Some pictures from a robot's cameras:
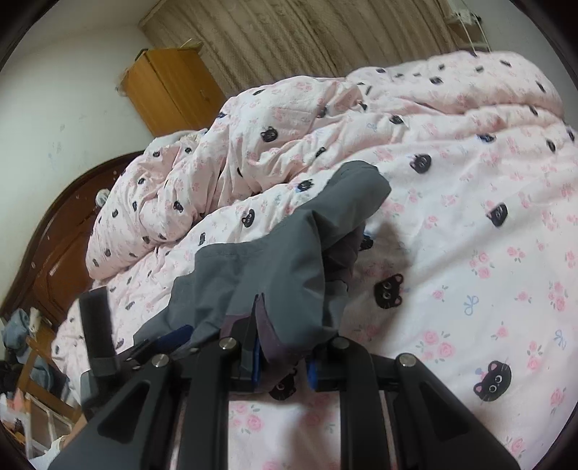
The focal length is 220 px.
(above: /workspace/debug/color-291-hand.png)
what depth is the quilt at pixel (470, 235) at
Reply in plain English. Roughly 6.1 inches from the viewpoint.
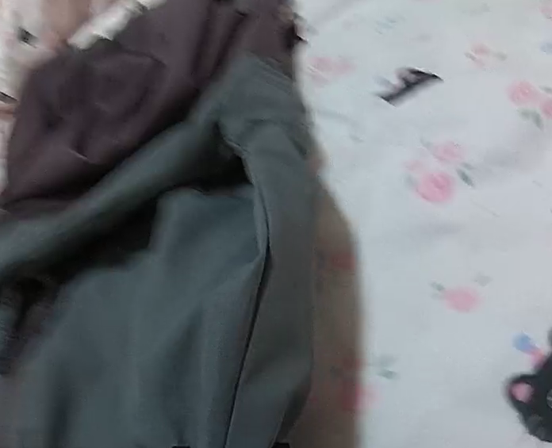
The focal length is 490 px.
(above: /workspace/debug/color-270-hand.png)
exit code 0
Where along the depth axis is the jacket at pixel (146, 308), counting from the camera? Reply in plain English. The depth is 7.2 inches.
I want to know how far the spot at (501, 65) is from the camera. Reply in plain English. Roughly 7.6 inches from the viewpoint.
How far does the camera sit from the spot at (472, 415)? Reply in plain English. About 4.7 inches.
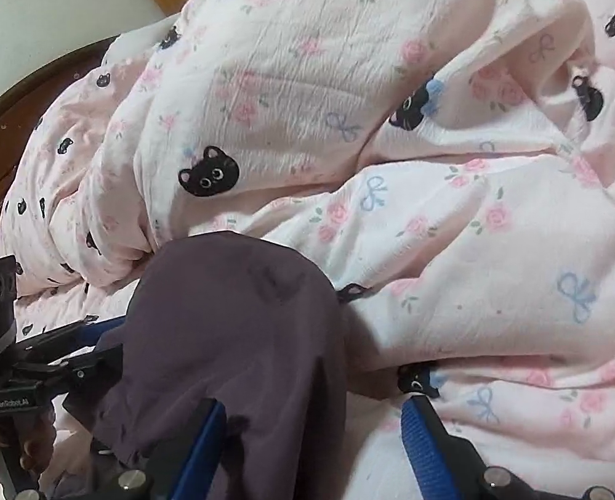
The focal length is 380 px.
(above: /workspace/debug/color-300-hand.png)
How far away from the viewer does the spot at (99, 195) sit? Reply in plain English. About 13.1 inches.
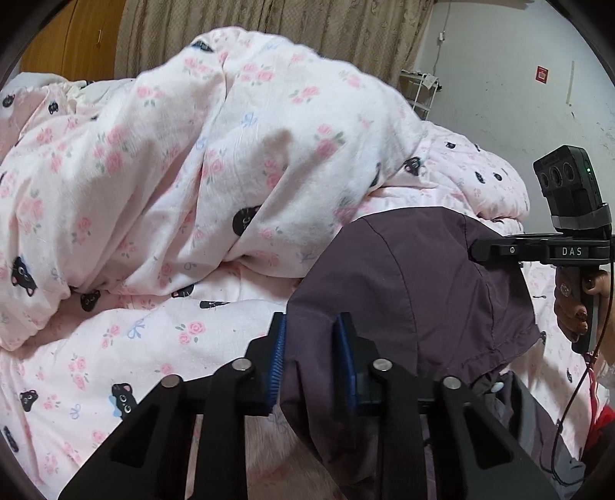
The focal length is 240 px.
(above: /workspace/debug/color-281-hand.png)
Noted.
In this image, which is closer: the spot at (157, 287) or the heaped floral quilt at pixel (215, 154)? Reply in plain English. The heaped floral quilt at pixel (215, 154) sits closer.
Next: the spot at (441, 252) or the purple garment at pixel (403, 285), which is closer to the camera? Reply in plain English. That would be the purple garment at pixel (403, 285).
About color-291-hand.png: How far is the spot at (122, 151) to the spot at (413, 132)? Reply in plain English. Best guess: 72.0 inches.
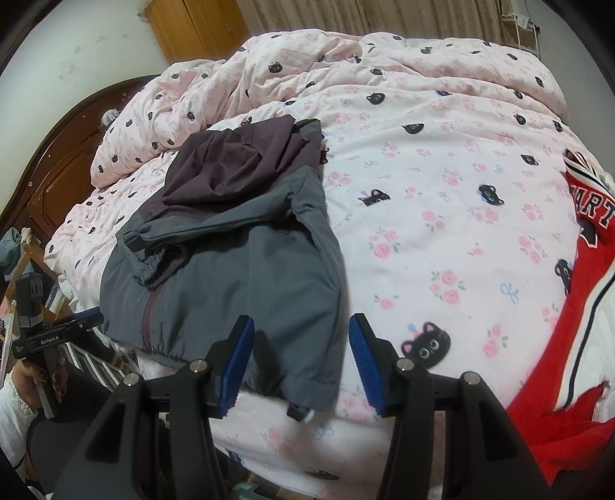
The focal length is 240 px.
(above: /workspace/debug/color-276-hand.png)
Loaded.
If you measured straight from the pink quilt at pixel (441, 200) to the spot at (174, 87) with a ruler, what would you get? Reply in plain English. Best guess: 39.6 inches.
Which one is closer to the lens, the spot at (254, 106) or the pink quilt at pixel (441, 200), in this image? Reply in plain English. The pink quilt at pixel (441, 200) is closer to the camera.
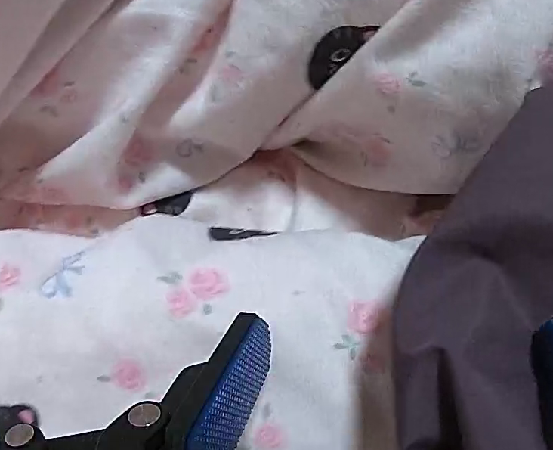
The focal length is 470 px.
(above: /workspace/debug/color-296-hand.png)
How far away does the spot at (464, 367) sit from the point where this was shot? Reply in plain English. It's about 3.6 inches away.
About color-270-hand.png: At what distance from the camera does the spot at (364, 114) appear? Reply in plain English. Estimated at 8.6 inches.
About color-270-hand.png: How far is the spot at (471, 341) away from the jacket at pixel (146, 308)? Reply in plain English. roughly 4.7 inches
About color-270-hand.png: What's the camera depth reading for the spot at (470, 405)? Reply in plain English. 4.8 inches, roughly.
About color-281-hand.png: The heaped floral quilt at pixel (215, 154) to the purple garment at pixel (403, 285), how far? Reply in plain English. Estimated: 5.9 inches.
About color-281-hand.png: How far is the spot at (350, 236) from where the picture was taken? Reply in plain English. Somewhere near 5.5 inches.
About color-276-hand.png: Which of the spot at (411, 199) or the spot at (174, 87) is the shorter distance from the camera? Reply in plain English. That's the spot at (411, 199).
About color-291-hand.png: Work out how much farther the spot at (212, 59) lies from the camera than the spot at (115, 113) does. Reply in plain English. 11.7 inches.
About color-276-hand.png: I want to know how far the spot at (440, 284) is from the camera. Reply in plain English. Around 5.8 inches.
